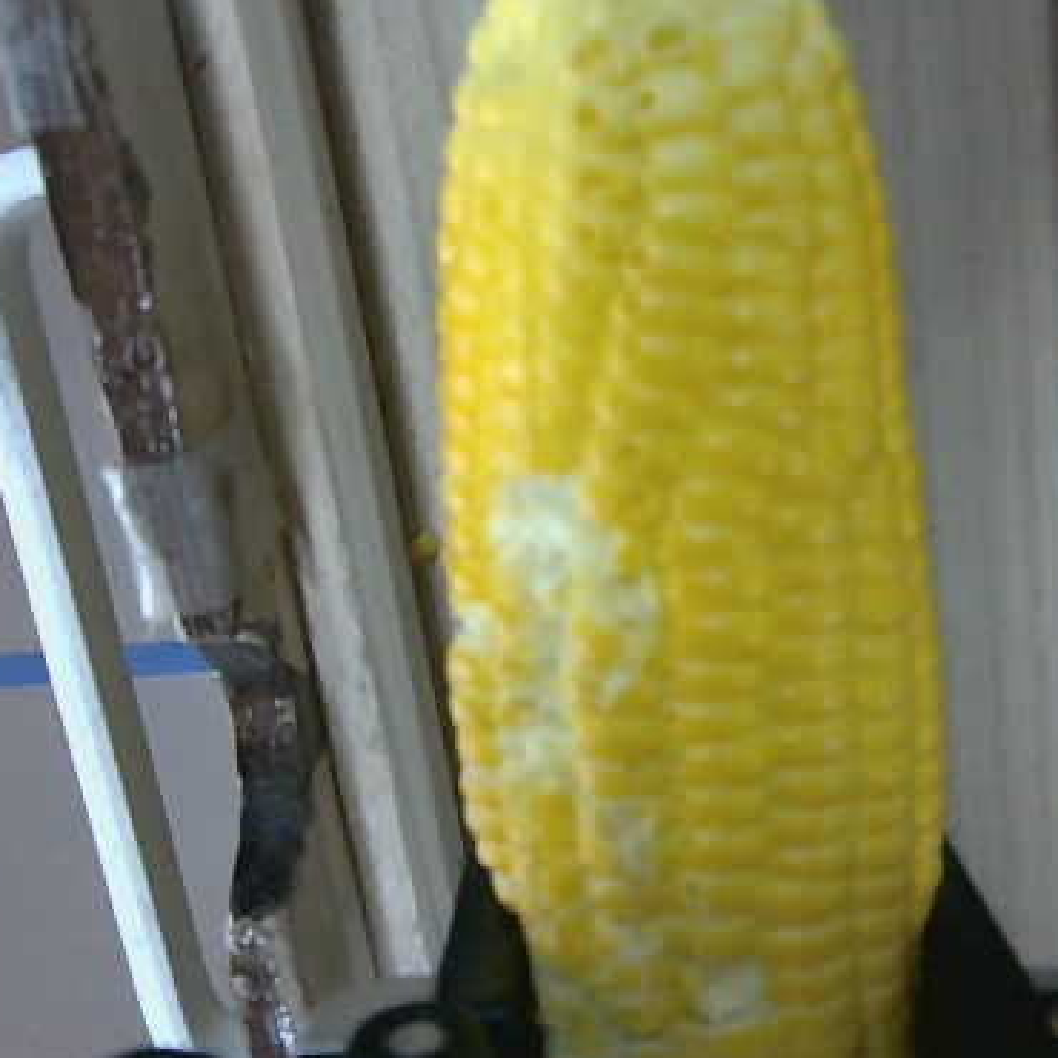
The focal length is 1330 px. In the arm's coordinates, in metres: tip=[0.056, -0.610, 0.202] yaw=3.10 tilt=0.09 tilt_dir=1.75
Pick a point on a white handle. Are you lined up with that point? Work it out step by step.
White handle: at (1, 213)
Where the gripper would land: (705, 909)
Offset right in the image ≈ -0.099 m
Offset up in the image ≈ 0.084 m
Image right, in the arm's axes = (cos(yaw), sin(yaw)) = (cos(3.10), sin(3.10)) = (-0.999, 0.042)
Image up, in the arm's axes = (-sin(yaw), cos(yaw)) = (-0.042, -0.999)
Move = offset right × image right + offset up × image up = -0.099 × (-0.999, 0.042) + 0.084 × (-0.042, -0.999) = (0.095, -0.088) m
Goal = tip + move = (0.056, -0.610) + (0.095, -0.088) = (0.151, -0.698) m
Distance to move = √(0.095² + (-0.088)²) = 0.129 m
Lined up (within 0.02 m)? 0.129 ≥ 0.02, so no
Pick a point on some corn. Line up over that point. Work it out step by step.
Corn: at (693, 656)
Where the gripper would land: (705, 909)
Offset right in the image ≈ -0.004 m
Offset up in the image ≈ 0.047 m
Image right, in the arm's axes = (cos(yaw), sin(yaw)) = (cos(3.10), sin(3.10)) = (-0.999, 0.042)
Image up, in the arm's axes = (-sin(yaw), cos(yaw)) = (-0.042, -0.999)
Move = offset right × image right + offset up × image up = -0.004 × (-0.999, 0.042) + 0.047 × (-0.042, -0.999) = (0.002, -0.047) m
Goal = tip + move = (0.056, -0.610) + (0.002, -0.047) = (0.058, -0.657) m
Distance to move = √(0.002² + (-0.047)²) = 0.047 m
Lined up before the move (within 0.02 m)? 0.047 ≥ 0.02, so no
